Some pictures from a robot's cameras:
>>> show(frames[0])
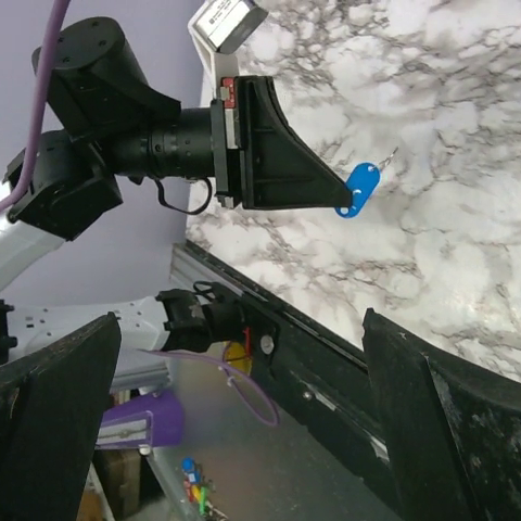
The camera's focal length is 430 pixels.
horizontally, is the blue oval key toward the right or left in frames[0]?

right

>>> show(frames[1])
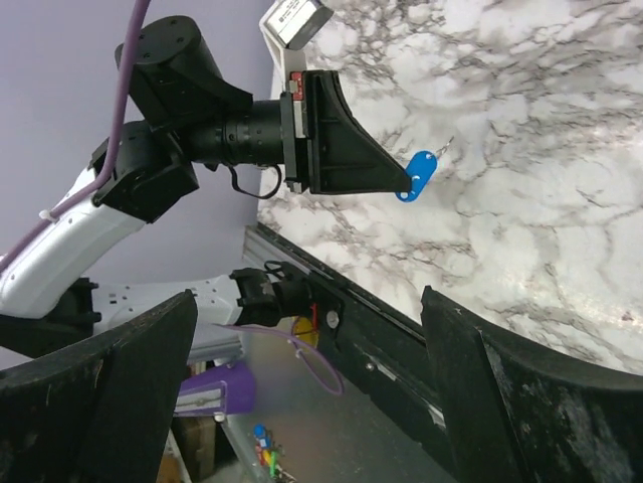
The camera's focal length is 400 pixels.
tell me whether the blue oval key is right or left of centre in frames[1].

right

